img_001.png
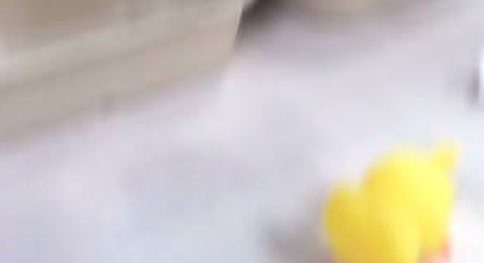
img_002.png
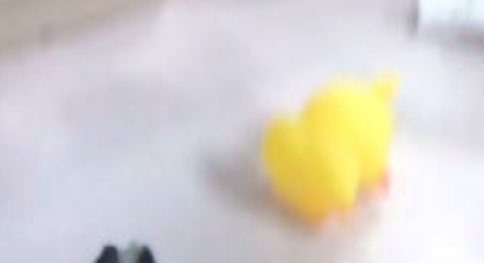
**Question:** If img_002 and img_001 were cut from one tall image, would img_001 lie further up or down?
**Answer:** up

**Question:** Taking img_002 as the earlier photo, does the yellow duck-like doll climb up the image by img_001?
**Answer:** no

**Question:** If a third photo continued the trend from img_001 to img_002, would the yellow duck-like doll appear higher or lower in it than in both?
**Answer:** higher

